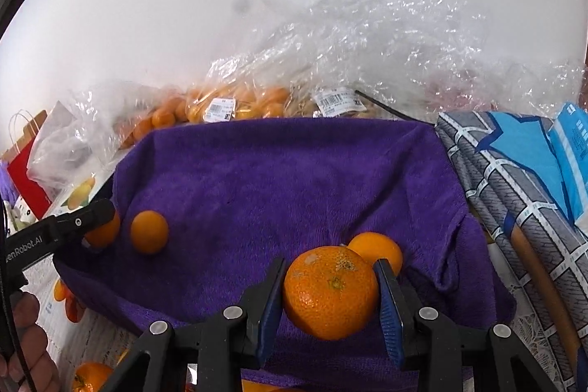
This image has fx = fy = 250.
<question>How far is the larger orange at (331, 287) from where the picture was taken in inches?</question>
<answer>Approximately 3.5 inches.</answer>
<question>need distance the larger orange at (331, 287) to the large orange at (372, 246)
[inches]</question>
<answer>Approximately 2.0 inches.</answer>
<question>Estimate the distance from the camera to the purple towel at (247, 194). [inches]</question>
<answer>Approximately 8.2 inches.</answer>
